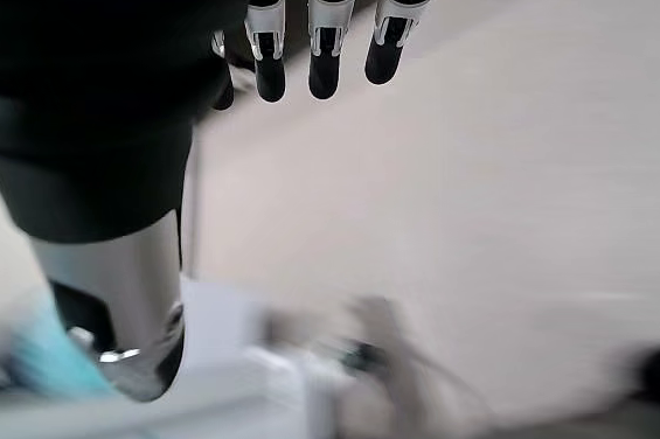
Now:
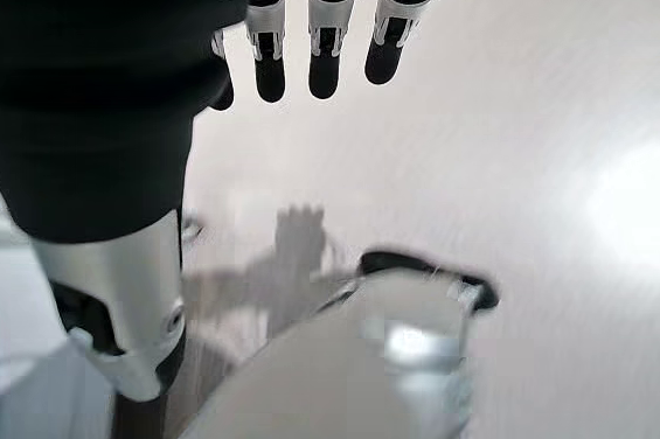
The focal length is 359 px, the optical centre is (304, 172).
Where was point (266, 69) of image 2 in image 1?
on the gripper
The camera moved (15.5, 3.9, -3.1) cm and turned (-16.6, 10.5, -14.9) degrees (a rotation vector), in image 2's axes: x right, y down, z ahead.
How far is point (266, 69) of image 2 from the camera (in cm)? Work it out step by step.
Match in image 1: it moves with the camera, so can't triangulate
Depth ≈ 15.1 cm
